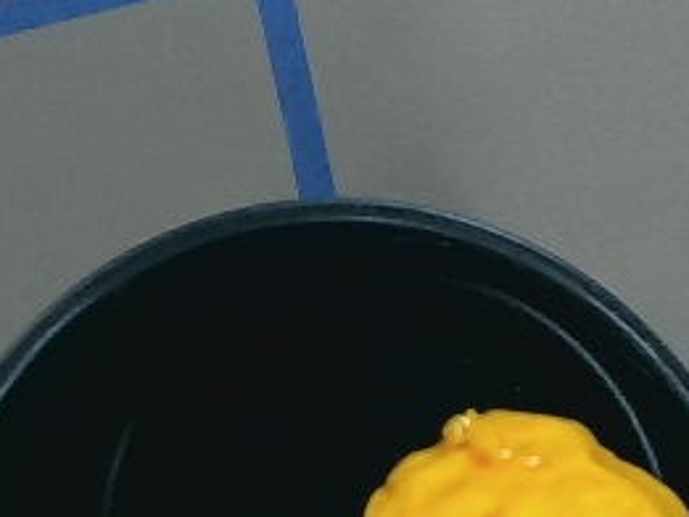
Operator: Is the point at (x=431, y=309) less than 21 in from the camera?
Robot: Yes
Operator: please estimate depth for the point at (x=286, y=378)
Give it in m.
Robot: 0.314 m
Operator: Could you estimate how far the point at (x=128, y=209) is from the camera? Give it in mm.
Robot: 334 mm
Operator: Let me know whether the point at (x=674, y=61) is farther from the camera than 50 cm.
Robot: No
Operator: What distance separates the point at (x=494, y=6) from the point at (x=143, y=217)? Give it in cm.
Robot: 11.0 cm
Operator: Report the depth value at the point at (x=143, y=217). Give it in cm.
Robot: 33.4 cm
